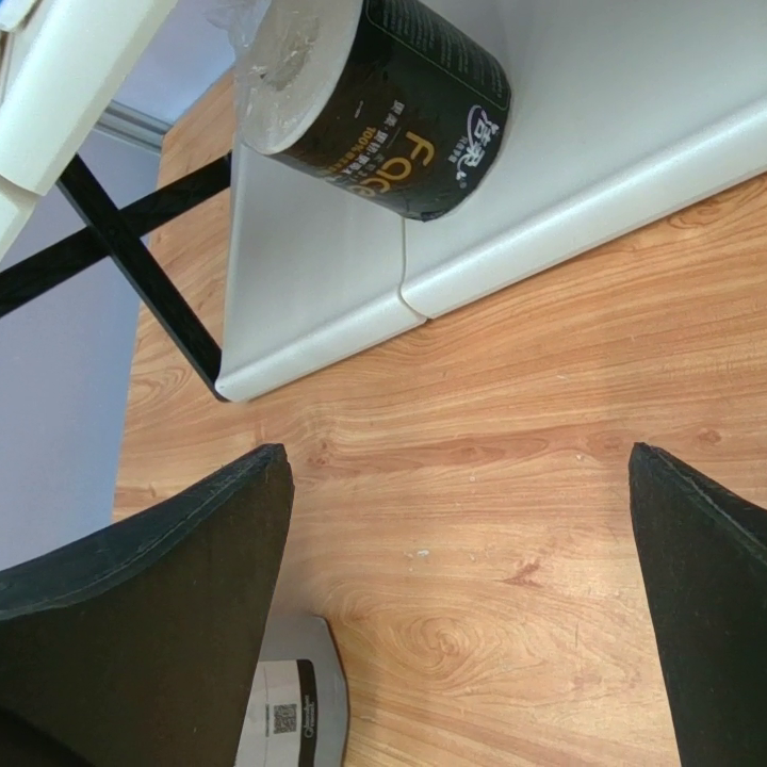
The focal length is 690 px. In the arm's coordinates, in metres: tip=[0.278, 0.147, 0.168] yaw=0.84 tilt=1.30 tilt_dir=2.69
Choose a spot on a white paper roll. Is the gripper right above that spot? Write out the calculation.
White paper roll: pixel (290, 70)
Where the gripper would land: (762, 514)
Offset right in the image ≈ -0.126 m
Offset up in the image ≈ 0.196 m
Image right, in the arm's axes = (cos(yaw), sin(yaw)) = (cos(0.84), sin(0.84)) = (0.667, 0.745)
Image up, in the arm's axes = (-sin(yaw), cos(yaw)) = (-0.745, 0.667)
Move = offset right × image right + offset up × image up = -0.126 × (0.667, 0.745) + 0.196 × (-0.745, 0.667) = (-0.230, 0.037) m
Target = tip + move = (0.278, 0.147) + (-0.230, 0.037) = (0.048, 0.184) m
Length of the move = √((-0.230)² + 0.037²) = 0.233 m
Lined up (within 0.02 m)? 0.233 ≥ 0.02, so no
